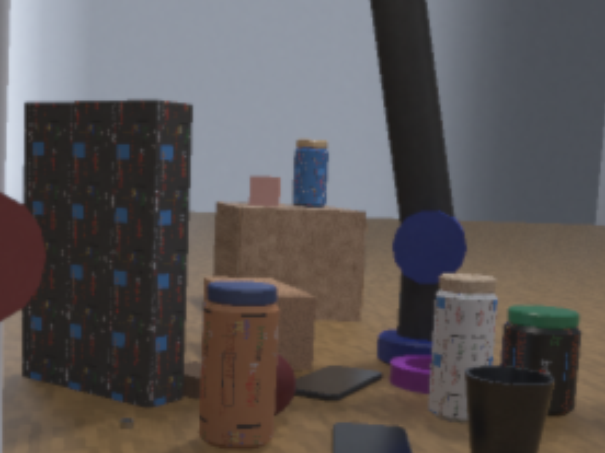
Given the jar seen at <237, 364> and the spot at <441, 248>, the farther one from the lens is the spot at <441, 248>.
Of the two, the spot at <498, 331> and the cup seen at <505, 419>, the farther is the spot at <498, 331>.
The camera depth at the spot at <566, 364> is 940 millimetres.
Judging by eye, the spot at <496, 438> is 728 millimetres from the camera.
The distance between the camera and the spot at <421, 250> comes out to 1145 millimetres.
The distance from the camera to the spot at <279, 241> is 1474 millimetres.
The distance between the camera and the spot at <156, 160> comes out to 874 millimetres.
